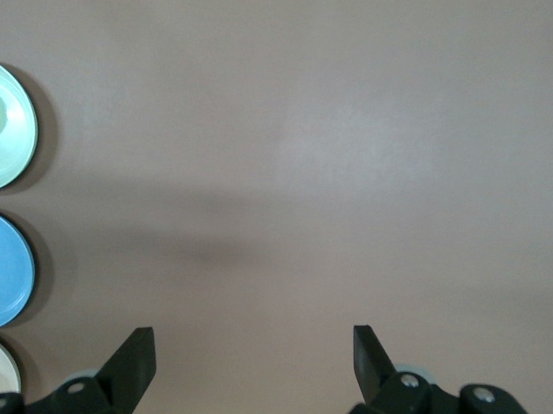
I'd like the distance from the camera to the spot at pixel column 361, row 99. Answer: Approximately 0.479 m.
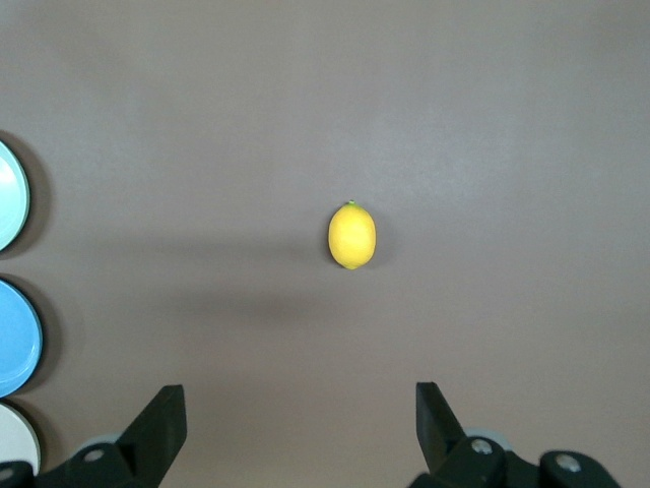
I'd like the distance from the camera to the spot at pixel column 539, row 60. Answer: Approximately 0.527 m.
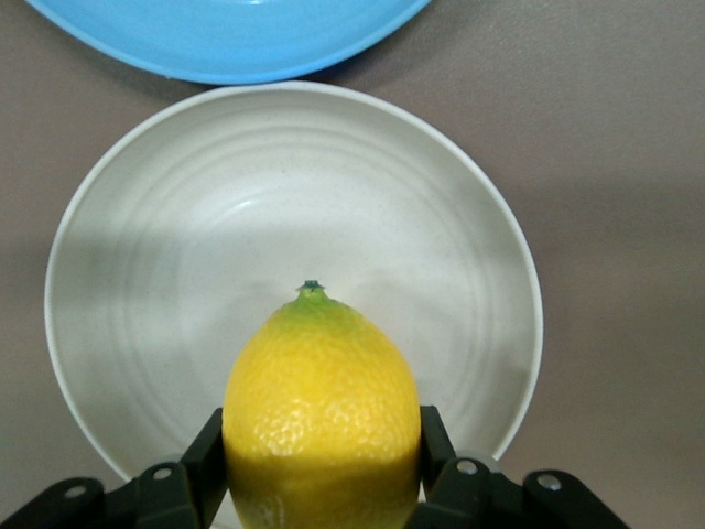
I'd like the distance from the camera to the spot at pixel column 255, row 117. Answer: Approximately 0.163 m.
